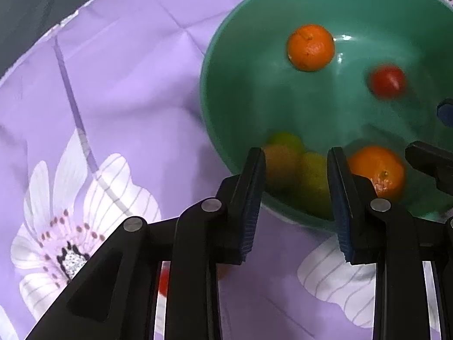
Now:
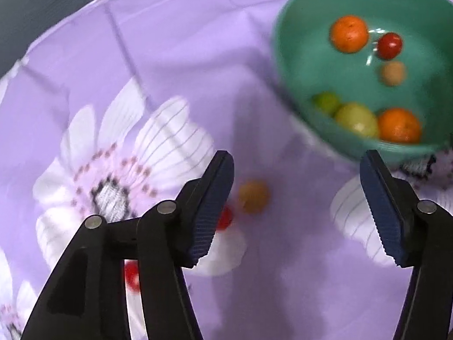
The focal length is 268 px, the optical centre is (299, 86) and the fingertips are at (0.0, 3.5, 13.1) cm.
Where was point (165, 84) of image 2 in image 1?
[106, 135]
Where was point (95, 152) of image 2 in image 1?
[52, 218]
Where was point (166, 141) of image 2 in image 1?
[112, 205]
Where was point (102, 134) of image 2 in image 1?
[55, 197]
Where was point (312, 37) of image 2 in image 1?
[266, 56]
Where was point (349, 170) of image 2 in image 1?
[312, 237]
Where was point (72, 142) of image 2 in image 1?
[33, 205]
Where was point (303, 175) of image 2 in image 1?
[263, 242]
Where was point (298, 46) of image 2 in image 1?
[248, 70]
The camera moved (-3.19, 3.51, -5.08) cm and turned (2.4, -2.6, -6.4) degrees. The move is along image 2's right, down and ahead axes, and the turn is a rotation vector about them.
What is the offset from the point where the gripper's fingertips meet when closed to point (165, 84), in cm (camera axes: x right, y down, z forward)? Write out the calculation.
Same point in image 1: (106, 135)
Lens distortion: too large to triangulate
Depth ≈ 24.9 cm
Right of the camera ≈ -13.7 cm
Down from the camera ≈ -0.2 cm
Offset = (right, down, depth) − fingertips = (-13.7, -0.2, 24.9) − (0.0, 3.5, 13.1) = (-13.7, -3.7, 11.8) cm
Would the fingertips close on that exact spot? no
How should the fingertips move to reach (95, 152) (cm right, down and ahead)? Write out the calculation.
Same point in image 1: (52, 218)
Lens distortion: too large to triangulate
Depth ≈ 19.2 cm
Right of the camera ≈ -19.2 cm
Down from the camera ≈ 6.2 cm
Offset = (right, down, depth) − fingertips = (-19.2, 6.2, 19.2) − (0.0, 3.5, 13.1) = (-19.2, 2.7, 6.1) cm
Would the fingertips close on that exact spot? no
